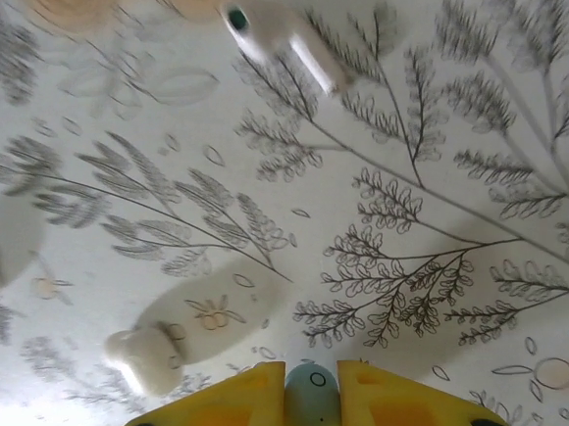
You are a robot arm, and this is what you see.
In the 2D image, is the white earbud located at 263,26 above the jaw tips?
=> yes
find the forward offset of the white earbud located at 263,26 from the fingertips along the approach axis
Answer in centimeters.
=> 2.6 centimeters
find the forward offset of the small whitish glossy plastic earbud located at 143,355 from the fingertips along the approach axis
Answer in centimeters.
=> 1.9 centimeters
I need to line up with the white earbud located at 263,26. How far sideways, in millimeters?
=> 11 millimeters left
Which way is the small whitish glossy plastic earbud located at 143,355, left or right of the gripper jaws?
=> left
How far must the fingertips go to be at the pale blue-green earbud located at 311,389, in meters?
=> 0.005 meters
